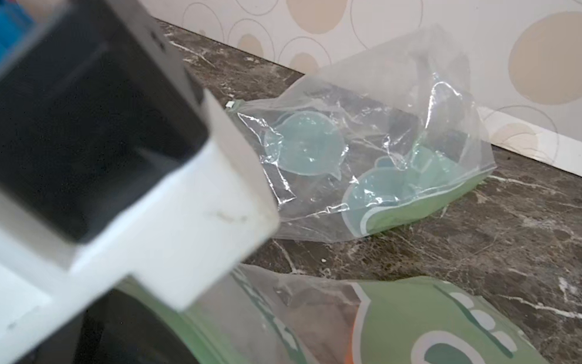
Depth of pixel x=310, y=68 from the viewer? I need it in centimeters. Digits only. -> 68.1
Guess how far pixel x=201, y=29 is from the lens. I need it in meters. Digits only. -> 0.760
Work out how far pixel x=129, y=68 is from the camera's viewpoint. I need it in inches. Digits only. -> 2.1
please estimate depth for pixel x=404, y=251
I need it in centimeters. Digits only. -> 39.6
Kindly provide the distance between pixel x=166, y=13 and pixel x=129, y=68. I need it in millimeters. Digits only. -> 816
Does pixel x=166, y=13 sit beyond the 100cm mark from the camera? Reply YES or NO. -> NO.
